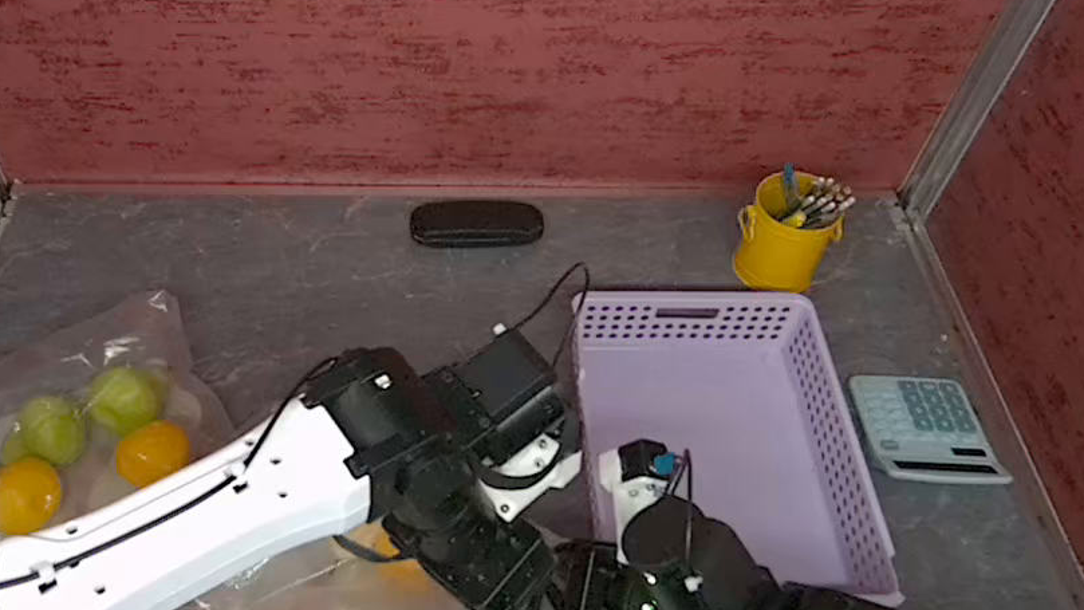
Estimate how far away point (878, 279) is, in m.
1.164
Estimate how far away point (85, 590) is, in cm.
43.7
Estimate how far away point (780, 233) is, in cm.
107.5
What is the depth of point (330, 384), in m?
0.518
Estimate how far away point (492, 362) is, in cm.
58.4
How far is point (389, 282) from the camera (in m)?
1.133
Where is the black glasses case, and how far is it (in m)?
(437, 220), 1.185 m
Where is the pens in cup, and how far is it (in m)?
(809, 201), 0.994 m
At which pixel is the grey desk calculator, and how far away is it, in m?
(919, 429), 0.998 m
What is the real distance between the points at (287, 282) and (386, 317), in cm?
12.5
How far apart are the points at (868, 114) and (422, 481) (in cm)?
90.5
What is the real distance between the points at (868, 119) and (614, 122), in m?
0.309
